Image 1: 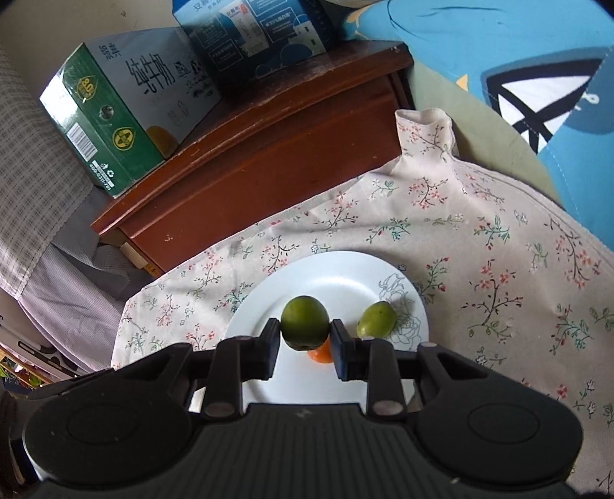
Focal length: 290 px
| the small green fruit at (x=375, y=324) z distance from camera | 215 mm |
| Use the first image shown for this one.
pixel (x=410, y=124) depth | 257 mm |
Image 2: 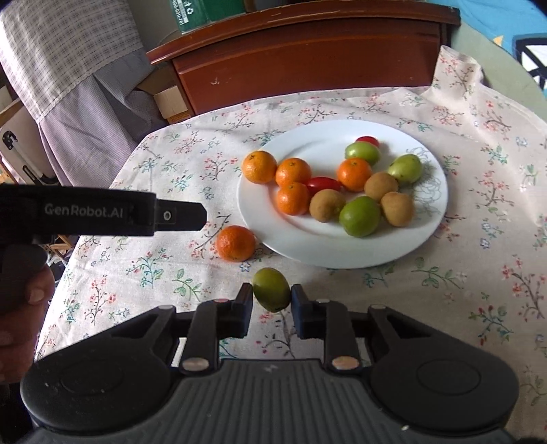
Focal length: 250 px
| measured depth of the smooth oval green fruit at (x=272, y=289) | 134 mm |
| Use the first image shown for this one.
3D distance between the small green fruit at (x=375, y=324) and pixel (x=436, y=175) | 213 mm |
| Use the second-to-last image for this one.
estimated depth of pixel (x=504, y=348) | 168 mm |
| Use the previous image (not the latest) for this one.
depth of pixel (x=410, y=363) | 86 mm |
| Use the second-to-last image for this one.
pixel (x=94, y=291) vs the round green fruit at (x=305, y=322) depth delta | 370 mm |
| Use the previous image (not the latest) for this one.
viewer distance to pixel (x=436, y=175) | 315 mm |
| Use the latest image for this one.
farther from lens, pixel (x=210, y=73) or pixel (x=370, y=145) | Pixel (x=210, y=73) |
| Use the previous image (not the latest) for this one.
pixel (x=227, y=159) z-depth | 325 mm |
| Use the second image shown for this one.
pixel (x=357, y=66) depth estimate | 309 mm |
